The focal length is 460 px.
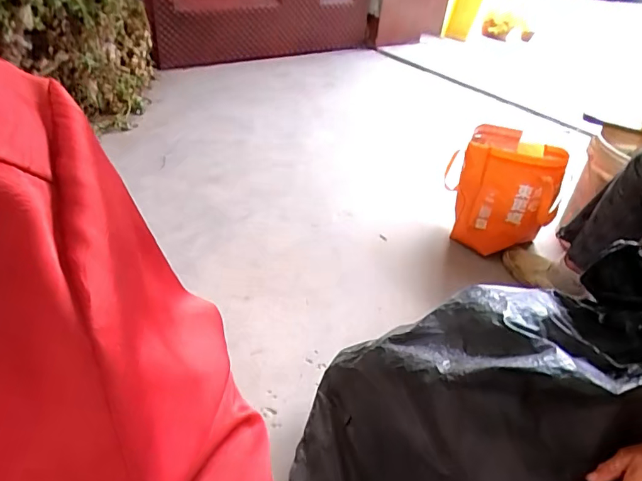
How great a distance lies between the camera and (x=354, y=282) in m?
1.081

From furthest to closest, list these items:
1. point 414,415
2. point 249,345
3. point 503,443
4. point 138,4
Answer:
point 138,4 → point 249,345 → point 414,415 → point 503,443

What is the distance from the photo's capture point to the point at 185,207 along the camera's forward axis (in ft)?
4.470

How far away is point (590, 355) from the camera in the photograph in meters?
0.638

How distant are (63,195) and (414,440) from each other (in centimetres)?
56.5

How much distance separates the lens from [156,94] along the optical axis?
6.538 ft

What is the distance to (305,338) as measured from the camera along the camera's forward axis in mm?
973

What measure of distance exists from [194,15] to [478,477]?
2272mm

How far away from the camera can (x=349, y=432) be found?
0.671m

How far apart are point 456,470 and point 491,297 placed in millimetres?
254

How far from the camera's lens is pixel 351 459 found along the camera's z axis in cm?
65.5

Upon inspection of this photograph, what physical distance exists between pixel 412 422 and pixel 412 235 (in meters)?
0.781

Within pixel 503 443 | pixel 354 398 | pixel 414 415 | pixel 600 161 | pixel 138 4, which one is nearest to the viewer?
pixel 503 443

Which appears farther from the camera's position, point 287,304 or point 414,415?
point 287,304

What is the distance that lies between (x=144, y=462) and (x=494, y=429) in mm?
498

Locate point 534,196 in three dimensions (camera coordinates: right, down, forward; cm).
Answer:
(54.0, -11.2, 118.3)

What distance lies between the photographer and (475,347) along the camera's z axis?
2.102 feet

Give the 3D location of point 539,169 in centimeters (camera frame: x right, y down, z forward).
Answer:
(54.6, -17.8, 116.4)

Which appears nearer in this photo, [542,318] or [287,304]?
[542,318]

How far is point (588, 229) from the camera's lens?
102.9cm

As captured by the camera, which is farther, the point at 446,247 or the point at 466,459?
the point at 446,247

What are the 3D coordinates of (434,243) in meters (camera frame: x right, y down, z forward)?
(0.323, 0.010, 1.326)

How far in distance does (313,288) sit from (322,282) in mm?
29
